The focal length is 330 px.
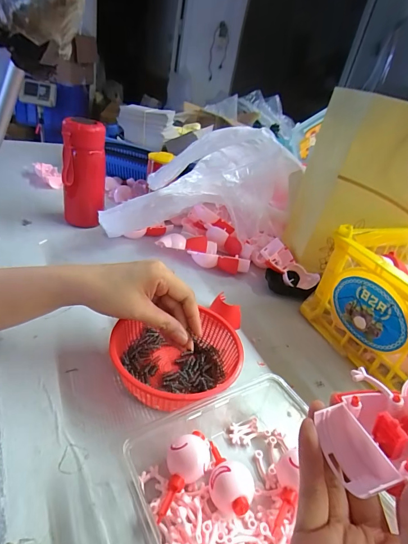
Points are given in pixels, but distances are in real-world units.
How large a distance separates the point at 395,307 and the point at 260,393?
7.18 inches

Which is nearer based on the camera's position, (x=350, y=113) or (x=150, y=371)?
(x=150, y=371)

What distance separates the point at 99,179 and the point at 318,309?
457mm

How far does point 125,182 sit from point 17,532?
0.702m

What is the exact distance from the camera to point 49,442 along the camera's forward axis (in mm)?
281

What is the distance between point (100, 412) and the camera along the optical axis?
1.030 feet

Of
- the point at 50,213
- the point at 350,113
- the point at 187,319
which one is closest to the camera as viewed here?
the point at 187,319

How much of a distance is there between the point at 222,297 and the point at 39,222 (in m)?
0.380

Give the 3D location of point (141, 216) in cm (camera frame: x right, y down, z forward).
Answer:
(-9.2, -8.3, 48.9)

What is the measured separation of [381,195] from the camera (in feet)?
1.590

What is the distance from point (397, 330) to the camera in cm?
37.5

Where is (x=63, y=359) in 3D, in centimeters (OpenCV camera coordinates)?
(-15.2, 9.5, 35.4)

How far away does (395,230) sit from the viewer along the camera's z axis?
489 millimetres

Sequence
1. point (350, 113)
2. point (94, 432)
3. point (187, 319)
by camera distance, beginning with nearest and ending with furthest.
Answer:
point (94, 432) < point (187, 319) < point (350, 113)

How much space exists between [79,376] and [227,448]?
165 millimetres

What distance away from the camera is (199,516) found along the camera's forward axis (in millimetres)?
245

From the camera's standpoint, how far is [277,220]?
630 mm

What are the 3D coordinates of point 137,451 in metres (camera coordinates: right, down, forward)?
(-0.058, 0.157, 0.288)

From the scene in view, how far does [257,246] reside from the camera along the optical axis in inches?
22.39

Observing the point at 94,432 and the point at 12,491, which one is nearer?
the point at 12,491

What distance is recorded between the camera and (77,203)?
671 mm

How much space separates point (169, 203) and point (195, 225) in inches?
5.80
